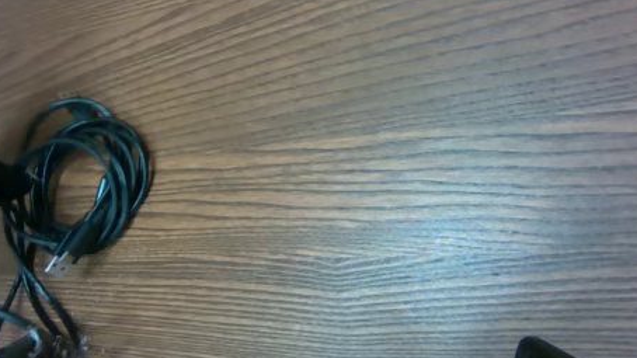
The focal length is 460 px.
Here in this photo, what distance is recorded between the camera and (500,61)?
10.29 inches

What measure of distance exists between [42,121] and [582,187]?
1.278 feet

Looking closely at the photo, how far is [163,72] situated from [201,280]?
6.26 inches

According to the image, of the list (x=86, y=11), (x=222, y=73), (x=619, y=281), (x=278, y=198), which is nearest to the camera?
(x=619, y=281)

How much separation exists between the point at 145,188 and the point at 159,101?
67 millimetres

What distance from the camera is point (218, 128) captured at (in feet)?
1.019

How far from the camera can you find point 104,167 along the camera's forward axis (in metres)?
0.320

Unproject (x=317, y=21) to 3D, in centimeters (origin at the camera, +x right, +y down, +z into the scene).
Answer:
(-0.1, -10.4, 30.5)

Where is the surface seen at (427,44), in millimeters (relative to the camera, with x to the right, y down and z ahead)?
(64, -80, 277)

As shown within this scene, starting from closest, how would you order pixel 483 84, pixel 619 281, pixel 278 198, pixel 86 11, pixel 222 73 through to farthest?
1. pixel 619 281
2. pixel 483 84
3. pixel 278 198
4. pixel 222 73
5. pixel 86 11

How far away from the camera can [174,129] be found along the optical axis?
1.058 feet

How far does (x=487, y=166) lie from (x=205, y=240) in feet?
0.581

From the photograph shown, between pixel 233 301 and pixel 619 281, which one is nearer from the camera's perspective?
pixel 619 281

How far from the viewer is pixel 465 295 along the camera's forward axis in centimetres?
23.9

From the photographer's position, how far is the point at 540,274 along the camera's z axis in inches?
9.08

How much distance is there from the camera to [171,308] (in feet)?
0.952

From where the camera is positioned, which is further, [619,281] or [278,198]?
[278,198]

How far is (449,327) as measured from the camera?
237mm

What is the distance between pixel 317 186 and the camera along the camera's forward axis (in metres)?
0.278

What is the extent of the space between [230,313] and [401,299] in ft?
0.344

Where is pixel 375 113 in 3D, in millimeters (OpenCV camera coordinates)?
(34, -39, 277)

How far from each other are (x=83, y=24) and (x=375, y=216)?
11.86 inches
